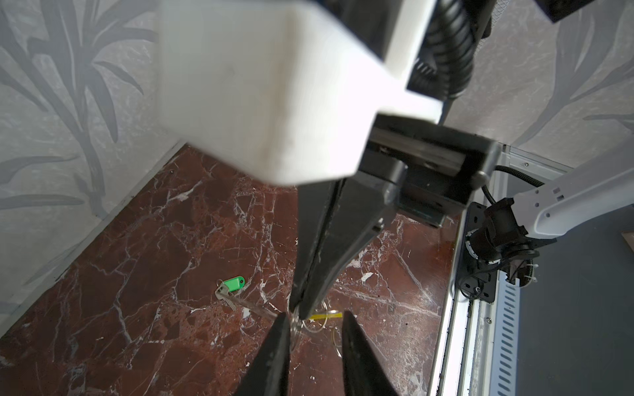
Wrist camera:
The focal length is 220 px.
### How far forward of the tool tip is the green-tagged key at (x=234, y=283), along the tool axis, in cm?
26.2 cm

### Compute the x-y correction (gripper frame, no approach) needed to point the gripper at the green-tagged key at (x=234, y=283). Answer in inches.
Left by 6.2 in / down by 10.0 in

